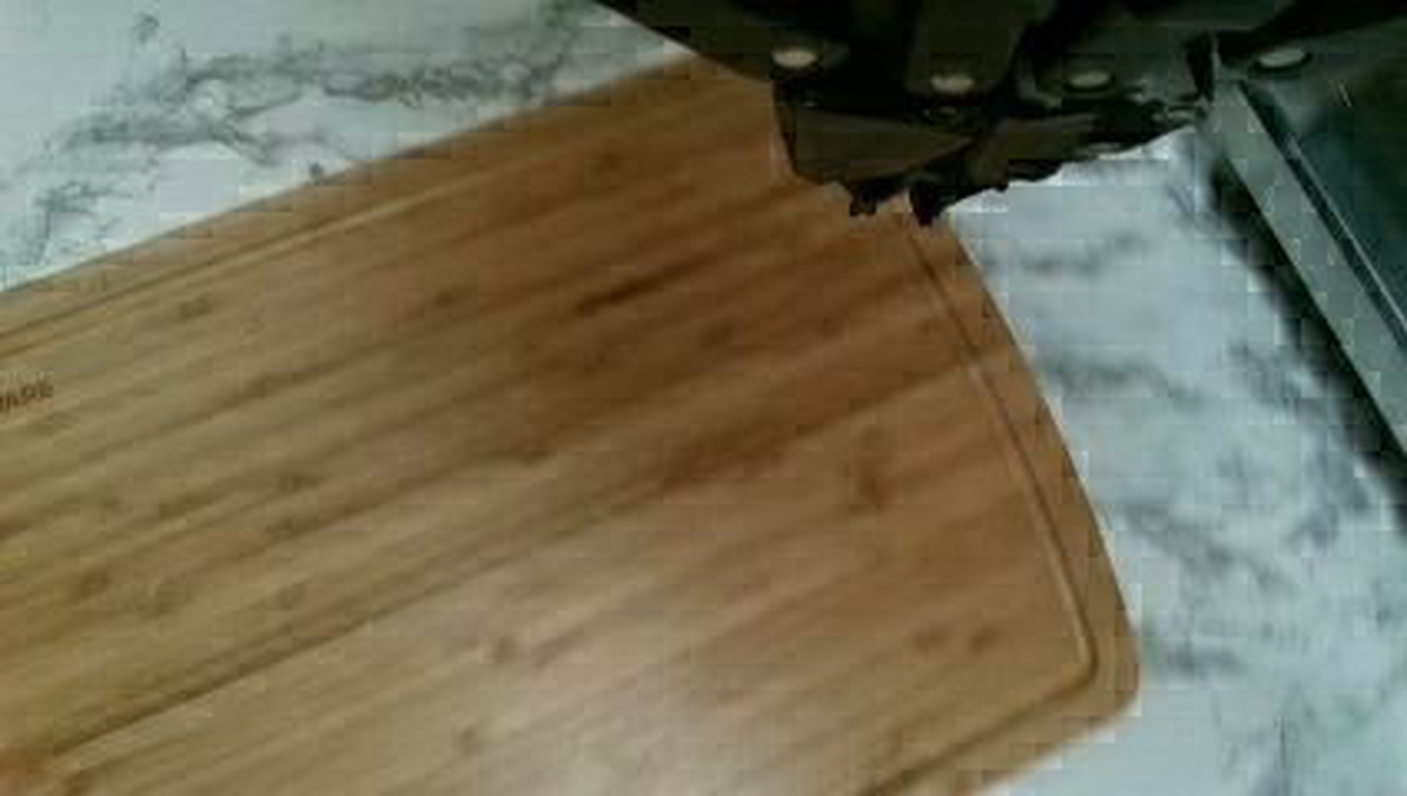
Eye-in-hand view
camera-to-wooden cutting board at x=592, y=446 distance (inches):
15
